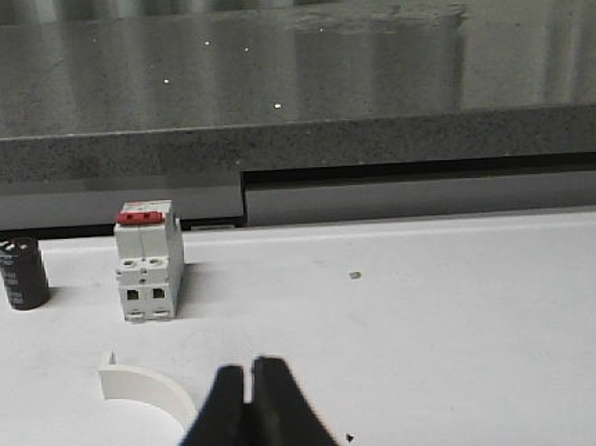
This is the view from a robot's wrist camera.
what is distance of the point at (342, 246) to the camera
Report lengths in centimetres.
About 55.6 cm.
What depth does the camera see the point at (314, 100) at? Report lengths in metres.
About 0.595 m.
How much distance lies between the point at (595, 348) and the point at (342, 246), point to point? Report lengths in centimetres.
About 20.0 cm.
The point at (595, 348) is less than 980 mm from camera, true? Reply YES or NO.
YES.
